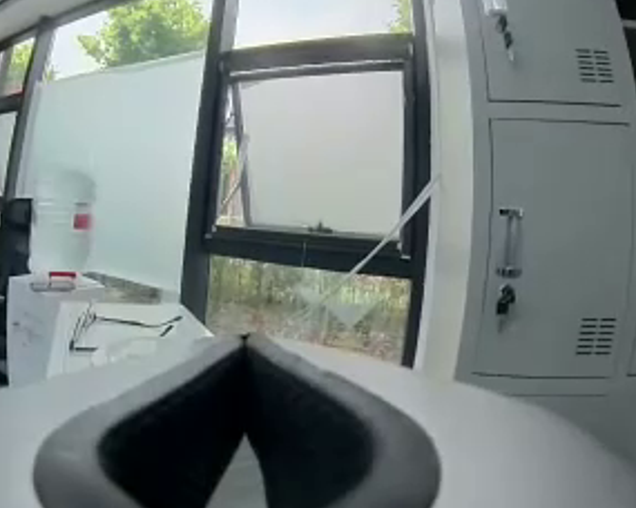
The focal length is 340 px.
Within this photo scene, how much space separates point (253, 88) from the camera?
1.425 metres

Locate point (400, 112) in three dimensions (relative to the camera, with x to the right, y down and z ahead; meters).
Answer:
(0.367, -0.581, 1.347)

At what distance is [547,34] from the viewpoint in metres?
0.475

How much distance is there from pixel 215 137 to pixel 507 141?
3.931 ft

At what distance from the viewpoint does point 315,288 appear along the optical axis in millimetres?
1445

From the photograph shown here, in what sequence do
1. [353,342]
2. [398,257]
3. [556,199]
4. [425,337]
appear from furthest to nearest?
[353,342]
[398,257]
[425,337]
[556,199]

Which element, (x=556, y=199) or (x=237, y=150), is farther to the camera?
(x=237, y=150)

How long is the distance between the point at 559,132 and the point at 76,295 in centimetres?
147.0

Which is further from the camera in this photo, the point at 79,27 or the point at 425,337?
the point at 79,27

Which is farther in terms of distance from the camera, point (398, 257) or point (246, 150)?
point (246, 150)

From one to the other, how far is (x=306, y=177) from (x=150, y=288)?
955mm

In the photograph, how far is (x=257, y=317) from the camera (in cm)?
153.0

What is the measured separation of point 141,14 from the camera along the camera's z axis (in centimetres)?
147.7

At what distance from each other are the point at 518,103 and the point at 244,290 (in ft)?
4.186

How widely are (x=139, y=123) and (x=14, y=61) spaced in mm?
1806

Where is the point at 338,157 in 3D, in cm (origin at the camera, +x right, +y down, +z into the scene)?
(9.7, -42.1, 145.1)

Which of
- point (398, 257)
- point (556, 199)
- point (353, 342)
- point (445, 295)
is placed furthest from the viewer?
point (353, 342)

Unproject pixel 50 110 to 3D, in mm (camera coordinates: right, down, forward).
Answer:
(-1810, -917, 1680)

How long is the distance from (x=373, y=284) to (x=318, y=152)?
0.614 metres

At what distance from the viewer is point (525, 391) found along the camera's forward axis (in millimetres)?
540

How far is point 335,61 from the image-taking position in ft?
4.098

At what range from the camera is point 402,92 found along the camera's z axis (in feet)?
4.298

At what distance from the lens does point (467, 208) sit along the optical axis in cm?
56.6
